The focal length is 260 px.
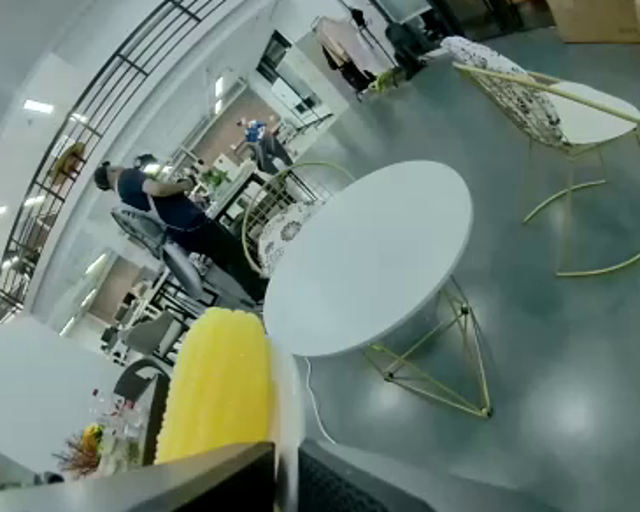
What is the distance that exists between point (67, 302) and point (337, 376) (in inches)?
230.93

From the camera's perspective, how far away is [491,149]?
5.074 ft

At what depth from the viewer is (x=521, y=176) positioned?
1.216 m

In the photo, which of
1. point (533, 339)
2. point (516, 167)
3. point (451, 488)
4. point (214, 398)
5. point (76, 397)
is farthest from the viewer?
point (76, 397)

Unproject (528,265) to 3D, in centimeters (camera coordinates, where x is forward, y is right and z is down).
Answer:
(89.7, 79.4, 0.2)

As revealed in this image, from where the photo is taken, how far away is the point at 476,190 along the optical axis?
1.387 m

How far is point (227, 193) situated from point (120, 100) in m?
3.679

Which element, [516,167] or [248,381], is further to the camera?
[516,167]

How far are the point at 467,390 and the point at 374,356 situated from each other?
42.6 centimetres

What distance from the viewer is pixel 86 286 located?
161.03 inches

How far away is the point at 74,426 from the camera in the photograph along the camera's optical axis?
162.8 centimetres

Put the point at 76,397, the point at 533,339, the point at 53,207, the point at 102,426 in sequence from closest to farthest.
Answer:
1. the point at 533,339
2. the point at 102,426
3. the point at 76,397
4. the point at 53,207

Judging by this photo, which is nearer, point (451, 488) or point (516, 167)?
point (451, 488)

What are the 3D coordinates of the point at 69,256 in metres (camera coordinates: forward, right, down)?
(3.807, -4.678, -0.234)

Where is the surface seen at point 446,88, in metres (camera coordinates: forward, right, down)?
(2.733, 1.404, -1.903)

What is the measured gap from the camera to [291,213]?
120.2 centimetres

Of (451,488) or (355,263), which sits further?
(355,263)

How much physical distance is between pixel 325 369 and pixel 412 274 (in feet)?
3.308

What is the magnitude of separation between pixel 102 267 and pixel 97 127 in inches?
102.65

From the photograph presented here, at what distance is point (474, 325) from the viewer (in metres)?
0.894

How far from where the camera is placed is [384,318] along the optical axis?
14.03 inches

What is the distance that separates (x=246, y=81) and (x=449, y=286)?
655.4 cm

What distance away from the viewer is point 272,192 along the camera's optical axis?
2.472m
